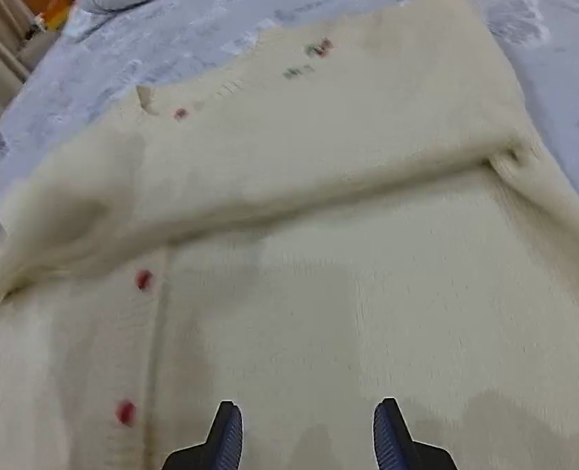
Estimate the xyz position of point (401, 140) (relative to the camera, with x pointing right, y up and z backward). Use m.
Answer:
(0.061, 0.053, -0.228)

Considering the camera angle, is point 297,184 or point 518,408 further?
point 297,184

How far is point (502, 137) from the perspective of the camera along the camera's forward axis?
0.672ft

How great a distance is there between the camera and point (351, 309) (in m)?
0.194

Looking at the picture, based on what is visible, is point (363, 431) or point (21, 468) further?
point (21, 468)

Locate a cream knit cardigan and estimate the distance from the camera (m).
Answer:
(338,293), 0.202 m

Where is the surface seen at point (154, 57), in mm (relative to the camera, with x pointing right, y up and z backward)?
(-173, 236, -507)

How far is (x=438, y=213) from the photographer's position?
0.676 ft

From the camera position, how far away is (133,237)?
0.269 m

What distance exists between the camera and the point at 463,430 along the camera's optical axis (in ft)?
0.470

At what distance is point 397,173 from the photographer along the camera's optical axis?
0.723ft

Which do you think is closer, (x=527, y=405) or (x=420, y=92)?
(x=527, y=405)

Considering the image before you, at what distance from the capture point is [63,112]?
545mm

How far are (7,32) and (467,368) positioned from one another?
7.223 ft

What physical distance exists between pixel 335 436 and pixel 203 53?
16.50 inches

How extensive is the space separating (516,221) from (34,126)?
664mm

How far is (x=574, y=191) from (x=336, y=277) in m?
0.131

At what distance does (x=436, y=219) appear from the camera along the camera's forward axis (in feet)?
0.671
